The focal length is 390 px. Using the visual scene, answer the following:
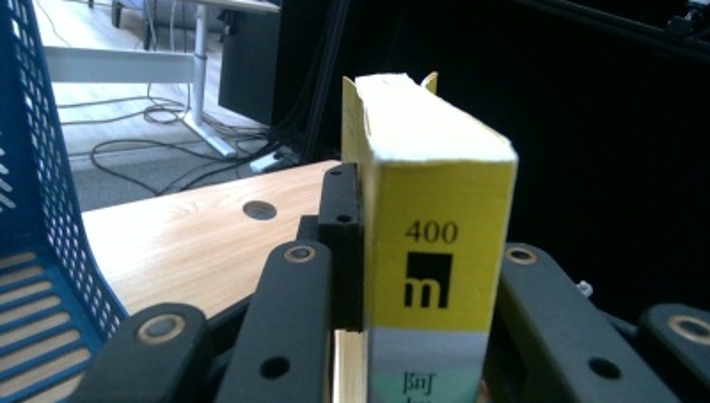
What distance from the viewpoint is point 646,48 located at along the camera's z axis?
987 millimetres

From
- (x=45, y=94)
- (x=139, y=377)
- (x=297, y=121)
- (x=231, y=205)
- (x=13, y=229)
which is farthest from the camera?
(x=297, y=121)

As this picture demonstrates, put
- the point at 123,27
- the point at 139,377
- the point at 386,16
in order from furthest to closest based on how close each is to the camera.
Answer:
the point at 123,27
the point at 386,16
the point at 139,377

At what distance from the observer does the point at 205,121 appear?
2148 millimetres

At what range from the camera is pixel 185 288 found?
0.415m

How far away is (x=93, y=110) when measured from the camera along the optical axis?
1.936 metres

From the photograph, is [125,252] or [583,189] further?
[583,189]

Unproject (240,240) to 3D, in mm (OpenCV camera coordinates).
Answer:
(-147, 50, 501)

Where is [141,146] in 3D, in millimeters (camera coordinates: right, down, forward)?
(-978, -253, 1781)

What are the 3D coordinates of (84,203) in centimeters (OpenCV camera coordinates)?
(-95.5, 0.6, 137.5)

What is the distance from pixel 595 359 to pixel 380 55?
5.387 feet

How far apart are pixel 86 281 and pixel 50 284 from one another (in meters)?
0.081

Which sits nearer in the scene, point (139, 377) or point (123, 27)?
point (139, 377)

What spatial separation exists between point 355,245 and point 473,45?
1.394 m

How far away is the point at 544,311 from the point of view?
0.061 metres

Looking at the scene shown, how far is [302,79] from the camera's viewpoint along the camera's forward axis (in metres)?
1.873

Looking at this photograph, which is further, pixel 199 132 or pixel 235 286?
pixel 199 132

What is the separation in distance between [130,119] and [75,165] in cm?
49.9

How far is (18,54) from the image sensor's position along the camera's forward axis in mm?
305

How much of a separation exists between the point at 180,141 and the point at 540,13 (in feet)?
5.378

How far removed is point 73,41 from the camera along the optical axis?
2583 mm

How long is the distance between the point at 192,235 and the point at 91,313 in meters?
0.158

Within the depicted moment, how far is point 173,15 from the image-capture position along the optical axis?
2332 millimetres
